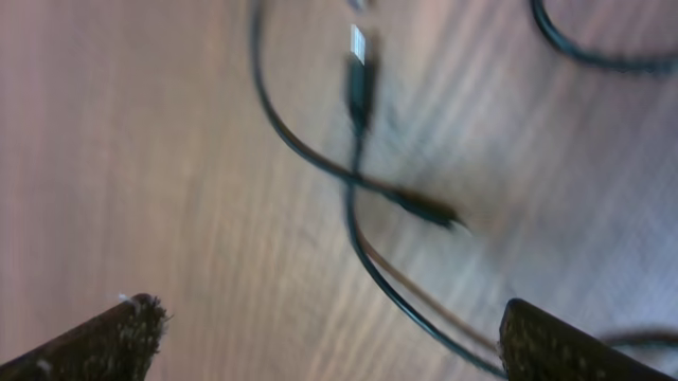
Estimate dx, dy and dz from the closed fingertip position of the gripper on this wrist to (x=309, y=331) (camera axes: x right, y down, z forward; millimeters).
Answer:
(-16, 55, 120)

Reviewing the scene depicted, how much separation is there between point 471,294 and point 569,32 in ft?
0.405

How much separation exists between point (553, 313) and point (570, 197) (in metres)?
0.055

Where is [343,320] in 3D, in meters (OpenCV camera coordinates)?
(0.005, 0.078, 0.203)

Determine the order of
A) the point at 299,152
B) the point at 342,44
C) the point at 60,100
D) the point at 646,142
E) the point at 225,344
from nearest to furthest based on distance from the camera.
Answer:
the point at 646,142 → the point at 342,44 → the point at 299,152 → the point at 225,344 → the point at 60,100

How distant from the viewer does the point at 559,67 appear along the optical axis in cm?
14.1

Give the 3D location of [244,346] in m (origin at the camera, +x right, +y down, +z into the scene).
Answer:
(-0.064, 0.111, 0.240)

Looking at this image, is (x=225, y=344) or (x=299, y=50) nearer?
(x=299, y=50)

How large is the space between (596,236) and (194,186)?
0.228 meters

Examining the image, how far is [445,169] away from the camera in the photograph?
0.166 m

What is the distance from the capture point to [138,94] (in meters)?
0.242

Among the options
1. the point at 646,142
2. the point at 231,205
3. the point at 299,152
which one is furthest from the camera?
the point at 231,205

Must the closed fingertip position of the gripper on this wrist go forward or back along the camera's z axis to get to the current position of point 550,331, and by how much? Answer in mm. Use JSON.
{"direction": "back", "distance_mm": 21}

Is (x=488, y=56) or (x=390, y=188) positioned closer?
(x=488, y=56)

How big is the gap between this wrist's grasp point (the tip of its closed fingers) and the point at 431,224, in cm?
9.4

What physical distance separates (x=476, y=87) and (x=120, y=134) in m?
0.248

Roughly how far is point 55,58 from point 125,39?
0.086m

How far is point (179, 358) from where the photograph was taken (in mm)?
272

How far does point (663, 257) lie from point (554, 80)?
83 mm

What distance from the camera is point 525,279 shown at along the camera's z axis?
159 mm

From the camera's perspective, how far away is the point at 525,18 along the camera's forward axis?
143mm

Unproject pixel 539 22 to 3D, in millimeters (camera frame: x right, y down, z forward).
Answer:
(84, -69, 141)

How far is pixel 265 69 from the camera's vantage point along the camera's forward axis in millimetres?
197

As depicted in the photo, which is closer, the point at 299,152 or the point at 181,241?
the point at 299,152

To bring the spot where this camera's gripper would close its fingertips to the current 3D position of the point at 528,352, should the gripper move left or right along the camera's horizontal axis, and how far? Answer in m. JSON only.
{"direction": "right", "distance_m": 0.047}

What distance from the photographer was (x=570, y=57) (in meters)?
0.139

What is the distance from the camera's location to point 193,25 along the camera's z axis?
21.3cm
